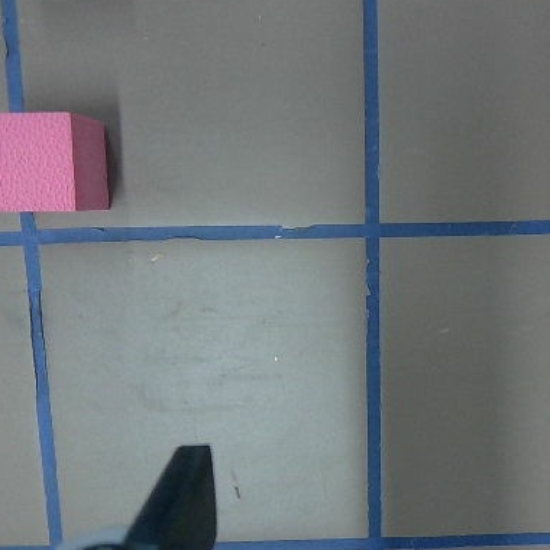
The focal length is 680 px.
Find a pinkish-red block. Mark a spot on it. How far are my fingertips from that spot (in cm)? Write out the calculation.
Where the fingertips would meet: at (416, 455), depth ≈ 15.9 cm
Pinkish-red block: at (39, 161), depth ≈ 40.7 cm
Forward = object depth - fingertip depth = 40.7 - 15.9 = 24.8 cm
Right of the fingertips ≈ -20.9 cm
Down from the fingertips ≈ -11.7 cm
Distance = sqrt(forward^2 + right^2 + down^2) = sqrt(24.8^2 + (-20.9)^2 + (-11.7)^2) = 34.5 cm
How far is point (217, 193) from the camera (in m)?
0.471
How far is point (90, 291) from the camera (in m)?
0.480
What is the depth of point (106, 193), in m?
0.464
